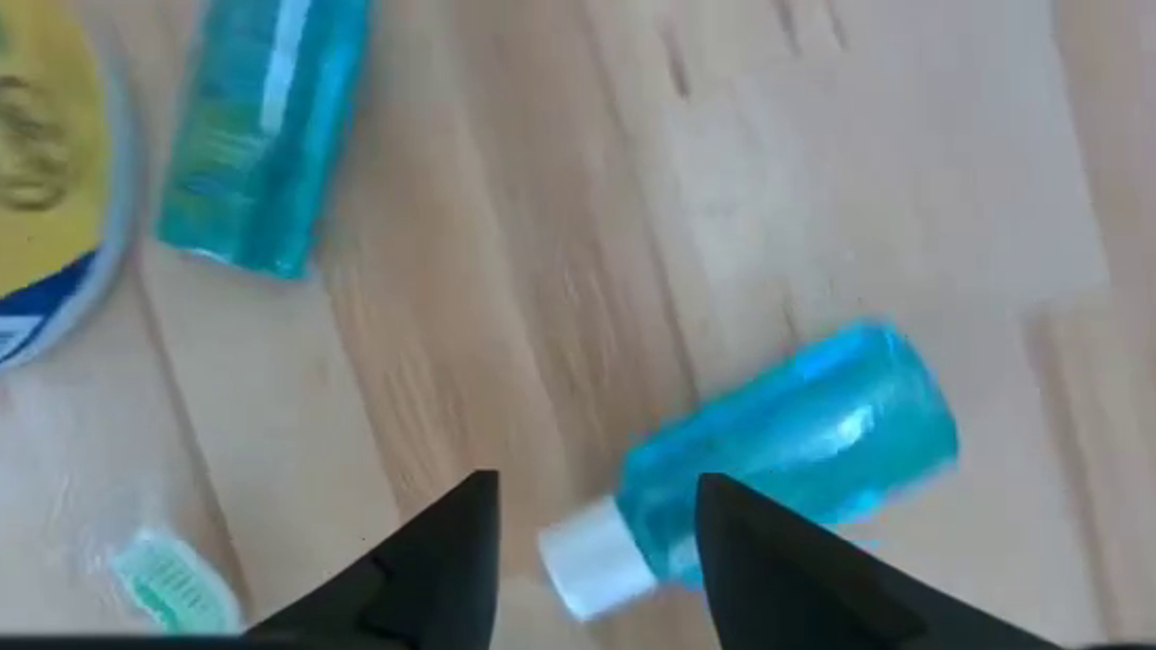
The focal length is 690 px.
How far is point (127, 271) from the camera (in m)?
0.169
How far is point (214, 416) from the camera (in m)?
0.171
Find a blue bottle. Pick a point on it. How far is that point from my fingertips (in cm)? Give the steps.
Where the fingertips would meet: at (599, 498), depth ≈ 10.9 cm
Blue bottle: at (832, 433), depth ≈ 14.2 cm
Ahead = object depth - fingertip depth = 14.2 - 10.9 = 3.3 cm
Right of the fingertips ≈ 5.2 cm
Down from the fingertips ≈ -0.8 cm
Straight-line distance = √(ahead² + right² + down²) = √(3.3² + 5.2² + (-0.8)²) = 6.2 cm
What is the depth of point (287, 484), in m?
0.171
